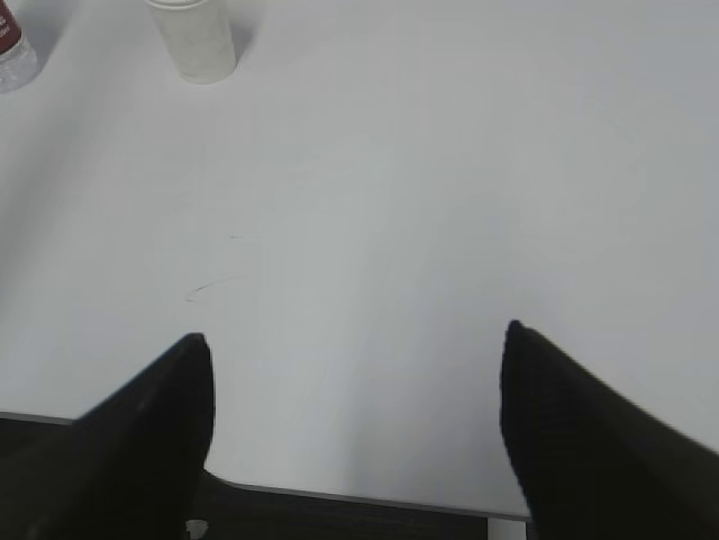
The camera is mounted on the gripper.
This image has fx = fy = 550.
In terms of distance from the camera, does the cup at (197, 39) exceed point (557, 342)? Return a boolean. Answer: true
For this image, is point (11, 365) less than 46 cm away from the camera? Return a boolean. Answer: true
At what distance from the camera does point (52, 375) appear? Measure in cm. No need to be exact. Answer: From the viewpoint of this photo, point (52, 375) is 35 cm away.
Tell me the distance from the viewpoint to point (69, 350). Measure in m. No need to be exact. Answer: Looking through the camera, point (69, 350) is about 0.36 m away.
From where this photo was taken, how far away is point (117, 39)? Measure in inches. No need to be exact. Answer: In this image, the depth of point (117, 39) is roughly 21 in.
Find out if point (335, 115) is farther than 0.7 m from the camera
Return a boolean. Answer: false
